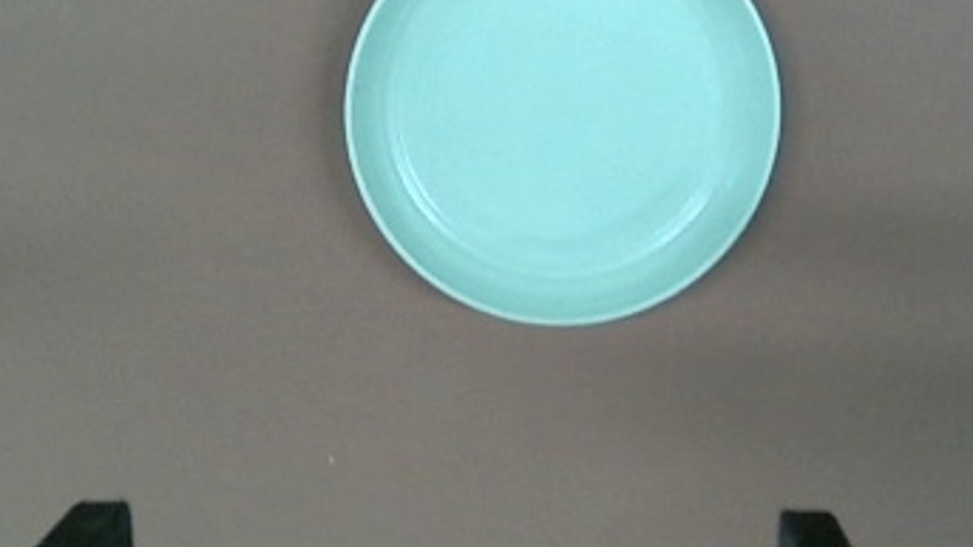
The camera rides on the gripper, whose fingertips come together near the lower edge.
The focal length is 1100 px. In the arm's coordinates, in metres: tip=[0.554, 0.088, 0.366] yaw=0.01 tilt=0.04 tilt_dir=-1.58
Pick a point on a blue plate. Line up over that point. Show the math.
Blue plate: pixel (565, 94)
Going straight down, the gripper lands at: (508, 141)
Offset right in the picture ≈ 0.027 m
Offset up in the picture ≈ 0.023 m
Picture right, in the arm's axes = (cos(yaw), sin(yaw)) = (cos(0.01), sin(0.01)) = (1.000, 0.010)
Picture up, in the arm's axes = (-sin(yaw), cos(yaw)) = (-0.010, 1.000)
Move = offset right * picture right + offset up * picture up = 0.027 * (1.000, 0.010) + 0.023 * (-0.010, 1.000) = (0.027, 0.023) m
New position = tip + move = (0.554, 0.088) + (0.027, 0.023) = (0.581, 0.111) m
Distance to move = sqrt(0.027^2 + 0.023^2) = 0.035 m
Lined up before moving (within 0.02 m)? 0.035 >= 0.02, so no
